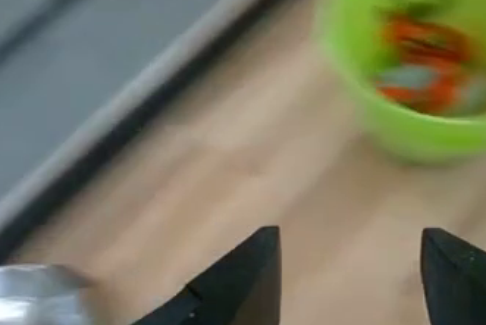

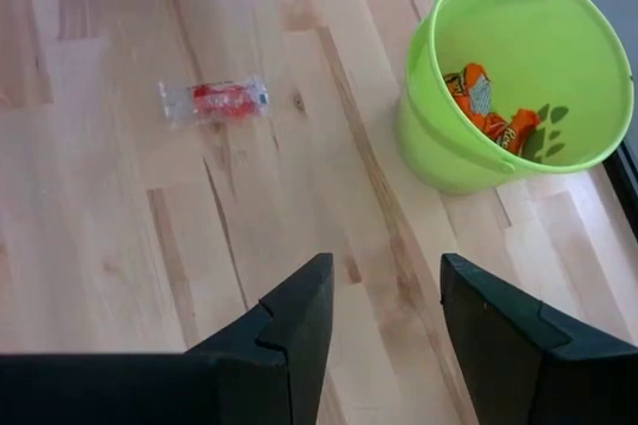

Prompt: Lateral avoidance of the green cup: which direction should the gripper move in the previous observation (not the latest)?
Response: left

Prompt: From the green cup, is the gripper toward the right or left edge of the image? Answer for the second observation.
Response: left

